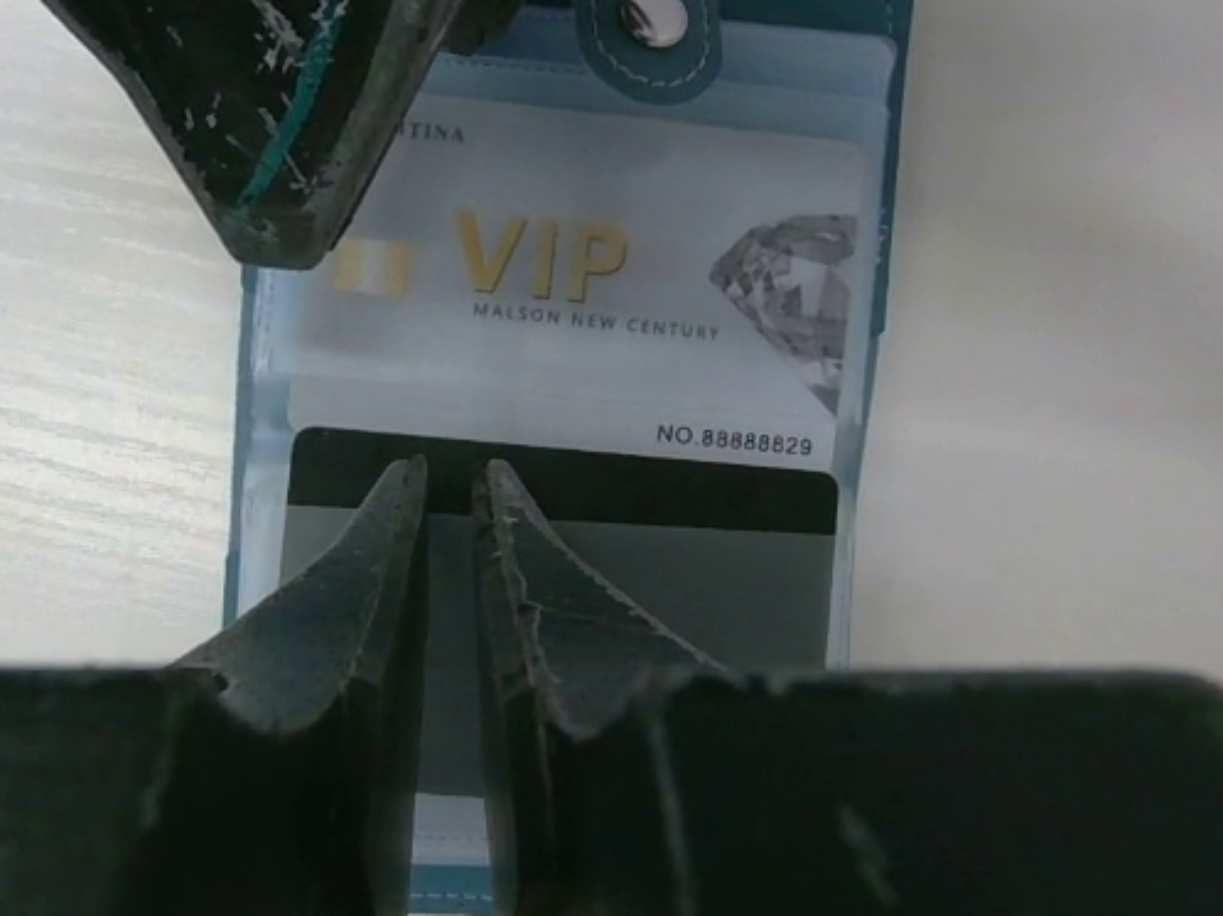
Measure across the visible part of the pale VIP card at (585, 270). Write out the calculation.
Real span ≈ 5.2 cm
Edge pixels: (569, 448), (599, 115)
Span in the image = √((599 - 569)² + (448 - 115)²) = 334 px
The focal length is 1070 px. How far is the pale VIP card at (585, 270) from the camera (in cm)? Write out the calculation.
Distance from the camera = focal length × real span / span in the image = 1070 × 5.2 / 334 = 16.7 cm
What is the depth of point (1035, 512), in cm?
18.1
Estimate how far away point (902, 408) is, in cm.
17.8
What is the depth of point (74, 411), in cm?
17.1
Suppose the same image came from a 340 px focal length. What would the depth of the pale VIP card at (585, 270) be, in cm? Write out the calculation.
Distance from the camera = focal length × real span / span in the image = 340 × 5.2 / 334 = 5.3 cm
